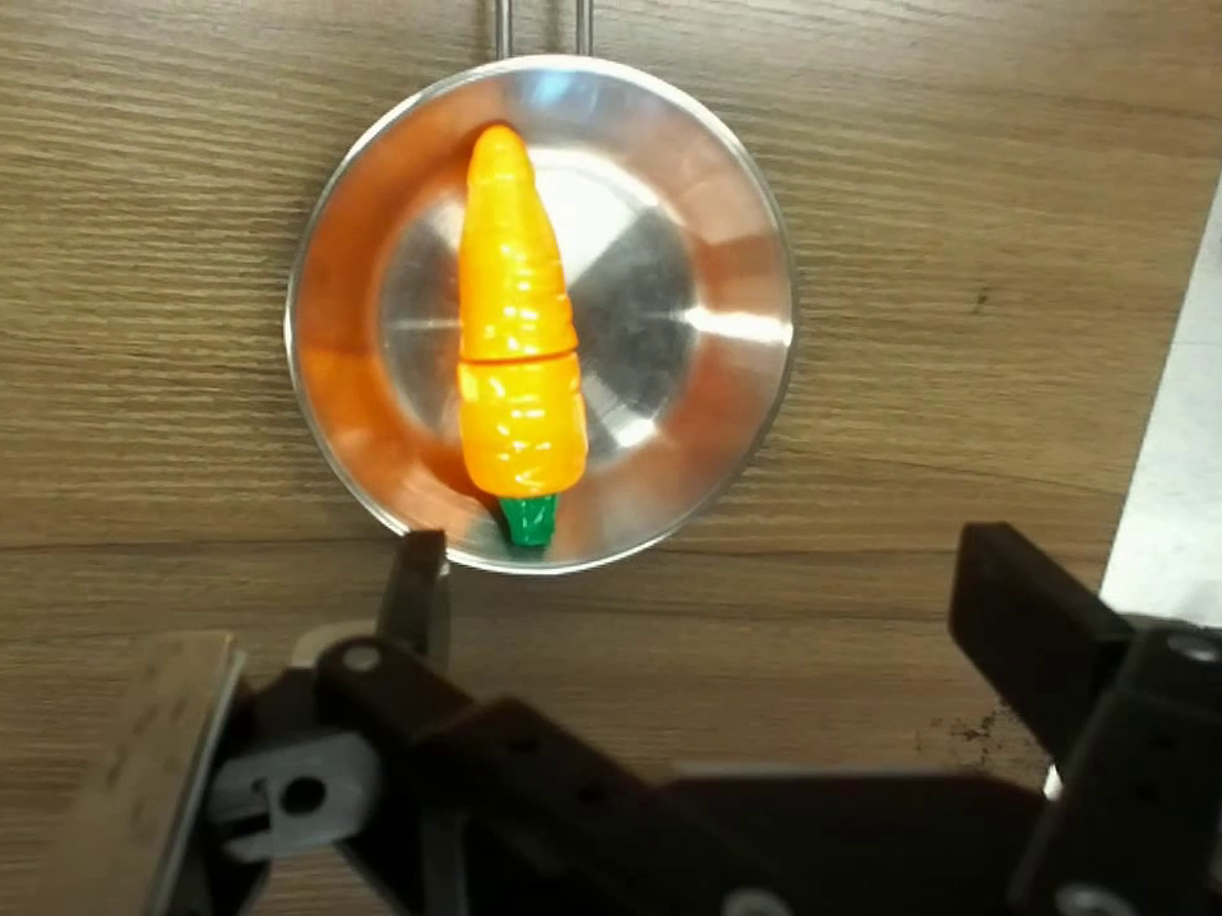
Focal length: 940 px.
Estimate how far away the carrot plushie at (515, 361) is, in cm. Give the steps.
Real size ≈ 11.5 cm
Opposite edges: (491, 127), (535, 545)
Apparent size = √((535 - 491)² + (545 - 127)²) = 420 px
Depth = focal length × real size / apparent size = 940 × 11.5 / 420 = 25.7 cm
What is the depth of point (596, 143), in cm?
26.1
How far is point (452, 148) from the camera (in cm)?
25.2
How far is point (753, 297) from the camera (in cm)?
26.9
